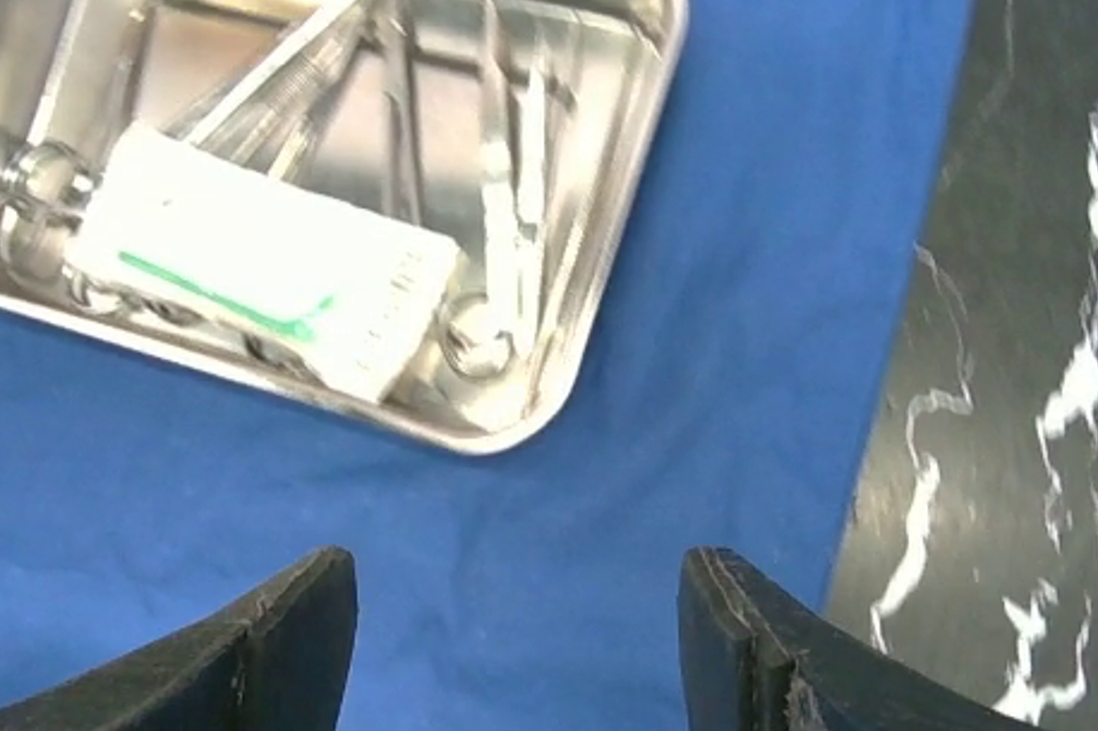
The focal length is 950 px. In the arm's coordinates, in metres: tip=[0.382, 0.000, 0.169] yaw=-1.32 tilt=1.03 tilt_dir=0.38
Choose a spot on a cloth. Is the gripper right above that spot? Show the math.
Cloth: pixel (27, 497)
Where the gripper would land: (619, 572)
Gap right in the image ≈ -0.208 m
Gap up in the image ≈ 0.026 m
Image right, in the arm's axes = (cos(yaw), sin(yaw)) = (cos(-1.32), sin(-1.32)) = (0.248, -0.969)
Image up, in the arm's axes = (-sin(yaw), cos(yaw)) = (0.969, 0.248)
Move = gap right × image right + gap up × image up = -0.208 × (0.248, -0.969) + 0.026 × (0.969, 0.248) = (-0.026, 0.208) m
Goal = tip + move = (0.382, 0.000) + (-0.026, 0.208) = (0.356, 0.208) m
Distance to move = √((-0.026)² + 0.208²) = 0.210 m
Lined up (within 0.02 m)? 0.210 ≥ 0.02, so no
